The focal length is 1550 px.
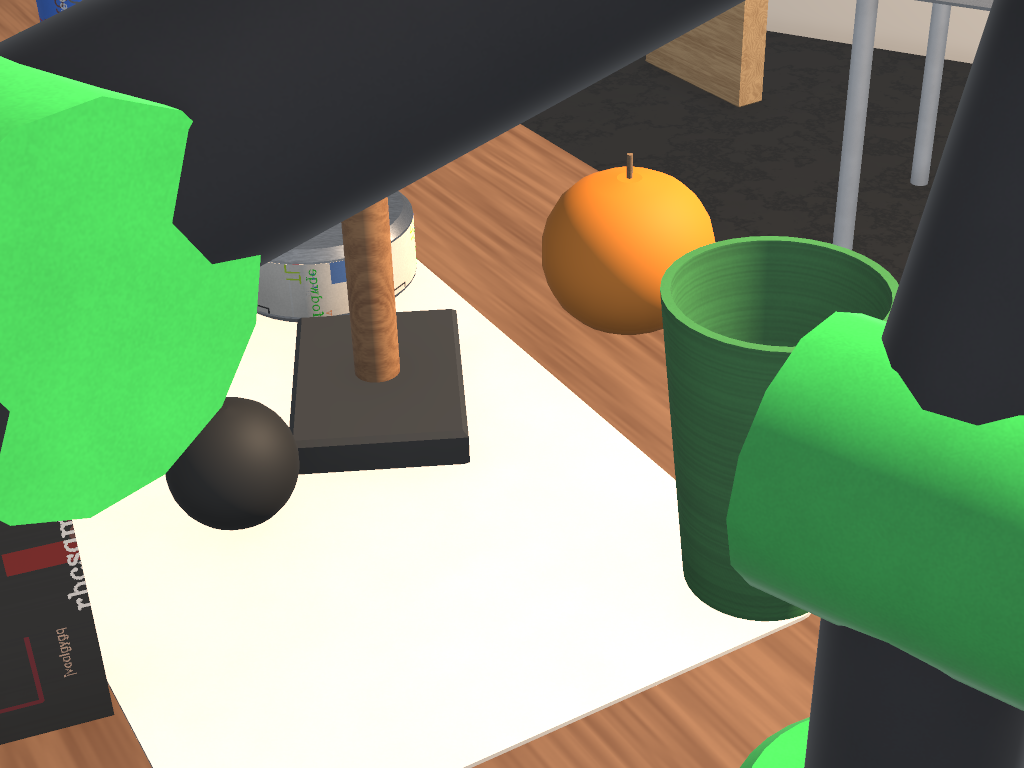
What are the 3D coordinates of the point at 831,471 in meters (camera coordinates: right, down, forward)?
(0.064, 0.017, 0.309)

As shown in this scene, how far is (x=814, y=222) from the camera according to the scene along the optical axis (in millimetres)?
2401

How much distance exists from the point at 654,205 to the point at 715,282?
0.131 metres

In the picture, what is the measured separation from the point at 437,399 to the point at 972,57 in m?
2.612

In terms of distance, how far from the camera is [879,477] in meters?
0.304

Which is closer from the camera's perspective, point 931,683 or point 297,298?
point 931,683

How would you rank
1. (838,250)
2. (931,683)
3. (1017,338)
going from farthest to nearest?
(838,250)
(931,683)
(1017,338)

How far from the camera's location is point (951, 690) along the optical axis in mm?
322

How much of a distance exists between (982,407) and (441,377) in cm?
31.4

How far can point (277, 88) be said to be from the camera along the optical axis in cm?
23.2

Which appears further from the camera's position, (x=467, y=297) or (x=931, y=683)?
(x=467, y=297)

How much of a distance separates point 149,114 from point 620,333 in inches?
16.62

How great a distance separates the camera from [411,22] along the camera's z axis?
0.236 meters

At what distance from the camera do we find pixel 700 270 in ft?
1.571

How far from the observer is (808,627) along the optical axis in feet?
1.610

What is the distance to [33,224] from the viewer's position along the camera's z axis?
213 millimetres

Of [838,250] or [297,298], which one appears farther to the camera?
[297,298]

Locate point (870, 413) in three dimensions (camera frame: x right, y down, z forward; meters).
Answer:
(0.072, 0.006, 0.309)

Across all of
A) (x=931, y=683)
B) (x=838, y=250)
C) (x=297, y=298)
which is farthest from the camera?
(x=297, y=298)

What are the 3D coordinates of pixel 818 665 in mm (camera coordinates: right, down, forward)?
(69, 64, 350)

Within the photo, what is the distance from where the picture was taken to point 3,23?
0.998 m

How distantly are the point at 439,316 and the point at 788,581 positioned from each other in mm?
325

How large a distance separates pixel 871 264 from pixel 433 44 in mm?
260
